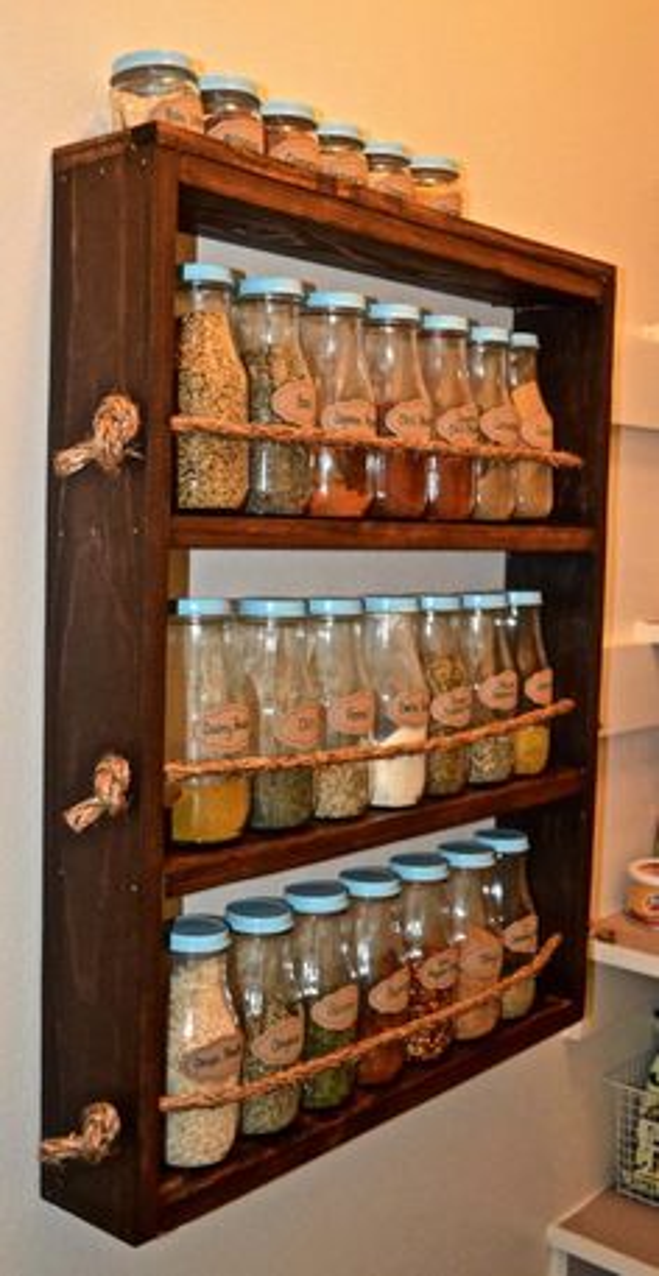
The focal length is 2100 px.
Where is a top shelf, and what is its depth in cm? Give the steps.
Pixel: (347, 224)
Opposite edges: (57, 152), (604, 297)
Size in pixels = √((604 - 57)² + (297 - 152)²) = 566 px
Actual size ≈ 42.1 cm
Distance = focal length · actual size / size in pixels = 2100 · 42.1 / 566 = 156.2 cm
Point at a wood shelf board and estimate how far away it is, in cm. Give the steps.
Pixel: (356, 836)
Opposite edges: (166, 880), (579, 780)
Size in pixels = √((579 - 166)² + (880 - 780)²) = 425 px
Actual size ≈ 31.4 cm
Distance = focal length · actual size / size in pixels = 2100 · 31.4 / 425 = 155.2 cm
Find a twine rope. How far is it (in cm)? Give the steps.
Pixel: (369, 442)
Opposite edges: (171, 423), (582, 462)
Size in pixels = √((582 - 171)² + (462 - 423)²) = 413 px
Actual size ≈ 29.2 cm
Distance = focal length · actual size / size in pixels = 2100 · 29.2 / 413 = 148.5 cm
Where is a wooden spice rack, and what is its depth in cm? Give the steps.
Pixel: (135, 621)
Opposite edges: (194, 1215), (311, 177)
Size in pixels = √((311 - 194)² + (1215 - 177)²) = 1045 px
Actual size ≈ 73.2 cm
Distance = focal length · actual size / size in pixels = 2100 · 73.2 / 1045 = 147.1 cm
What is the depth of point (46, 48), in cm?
149.9
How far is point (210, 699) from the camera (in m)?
1.511
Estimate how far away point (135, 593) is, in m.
1.422
